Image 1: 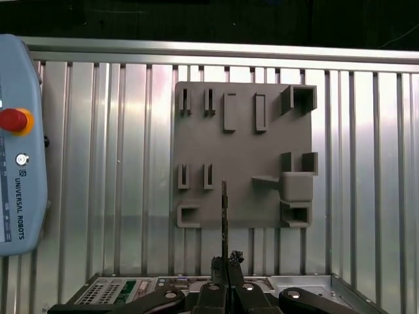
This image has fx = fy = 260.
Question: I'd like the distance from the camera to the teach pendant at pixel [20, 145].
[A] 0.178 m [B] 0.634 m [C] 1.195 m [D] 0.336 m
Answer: [D] 0.336 m

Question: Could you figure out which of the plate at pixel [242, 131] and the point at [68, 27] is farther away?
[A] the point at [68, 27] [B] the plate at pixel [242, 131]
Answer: [A] the point at [68, 27]

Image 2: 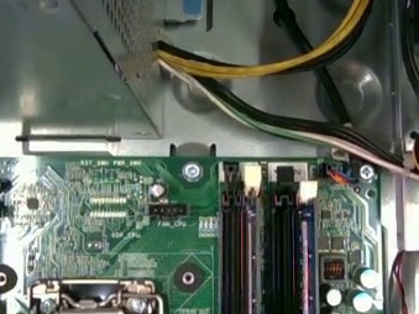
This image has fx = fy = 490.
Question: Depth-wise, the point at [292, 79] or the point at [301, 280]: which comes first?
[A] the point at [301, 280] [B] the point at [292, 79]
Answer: [A] the point at [301, 280]

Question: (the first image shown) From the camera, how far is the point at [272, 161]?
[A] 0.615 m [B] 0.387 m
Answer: [B] 0.387 m

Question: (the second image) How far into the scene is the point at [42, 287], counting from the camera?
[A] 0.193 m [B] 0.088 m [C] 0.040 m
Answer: [A] 0.193 m

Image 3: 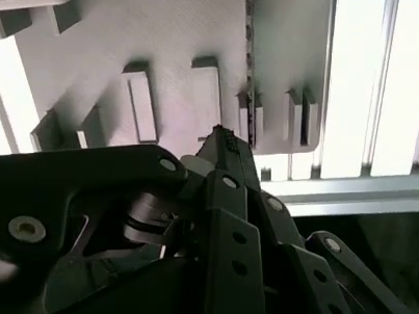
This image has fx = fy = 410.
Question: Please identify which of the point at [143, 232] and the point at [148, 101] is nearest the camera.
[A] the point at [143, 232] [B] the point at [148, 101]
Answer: [A] the point at [143, 232]

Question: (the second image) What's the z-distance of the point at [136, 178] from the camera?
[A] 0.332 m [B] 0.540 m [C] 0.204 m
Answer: [C] 0.204 m

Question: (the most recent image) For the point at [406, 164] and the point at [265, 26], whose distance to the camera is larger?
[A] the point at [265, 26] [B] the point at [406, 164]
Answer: [B] the point at [406, 164]

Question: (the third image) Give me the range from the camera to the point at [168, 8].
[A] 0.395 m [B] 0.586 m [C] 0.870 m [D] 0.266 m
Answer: [D] 0.266 m

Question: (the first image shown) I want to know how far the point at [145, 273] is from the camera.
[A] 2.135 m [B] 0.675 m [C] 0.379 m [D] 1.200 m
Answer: [C] 0.379 m

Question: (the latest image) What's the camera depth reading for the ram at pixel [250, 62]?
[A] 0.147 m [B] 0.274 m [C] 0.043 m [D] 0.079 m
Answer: [B] 0.274 m

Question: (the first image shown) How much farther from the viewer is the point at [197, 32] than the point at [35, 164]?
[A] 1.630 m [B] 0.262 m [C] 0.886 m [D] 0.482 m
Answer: [C] 0.886 m

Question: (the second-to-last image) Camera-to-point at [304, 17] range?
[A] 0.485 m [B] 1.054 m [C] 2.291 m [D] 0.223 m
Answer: [D] 0.223 m

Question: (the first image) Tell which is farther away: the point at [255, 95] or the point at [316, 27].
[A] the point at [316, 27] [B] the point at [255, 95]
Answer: [A] the point at [316, 27]

